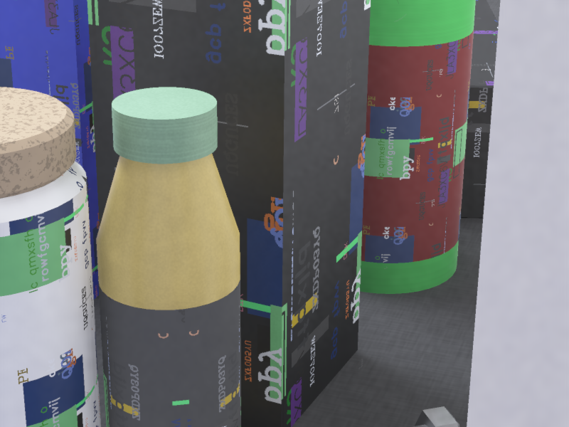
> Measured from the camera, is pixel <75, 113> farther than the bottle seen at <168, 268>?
Yes.
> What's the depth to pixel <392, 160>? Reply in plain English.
From the lens, pixel <392, 160> is about 0.522 metres away.
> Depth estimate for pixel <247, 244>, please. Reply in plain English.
Along the camera's viewing axis, pixel <247, 244> is 0.415 metres out.
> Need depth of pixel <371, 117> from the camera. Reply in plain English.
In camera coordinates, pixel <371, 117> has a depth of 0.516 metres.
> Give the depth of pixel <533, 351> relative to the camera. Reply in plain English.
The camera sees pixel <533, 351> at a depth of 0.314 metres.
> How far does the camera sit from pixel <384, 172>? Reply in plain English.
The camera sees pixel <384, 172> at a depth of 0.524 metres.
